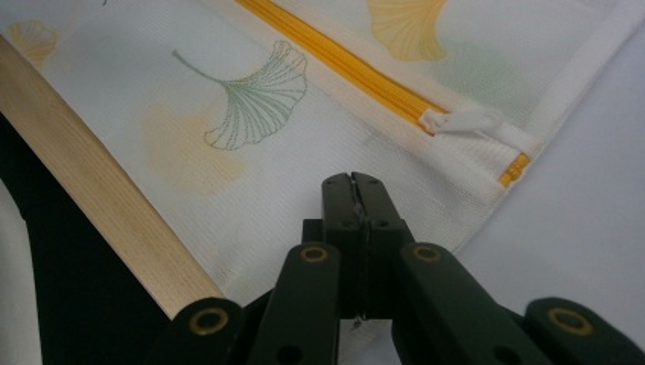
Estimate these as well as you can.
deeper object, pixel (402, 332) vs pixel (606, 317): pixel (606, 317)
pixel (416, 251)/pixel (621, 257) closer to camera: pixel (416, 251)
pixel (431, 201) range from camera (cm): 11.4
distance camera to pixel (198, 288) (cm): 12.9
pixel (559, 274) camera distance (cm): 10.3
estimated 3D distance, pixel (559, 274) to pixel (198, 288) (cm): 12.6
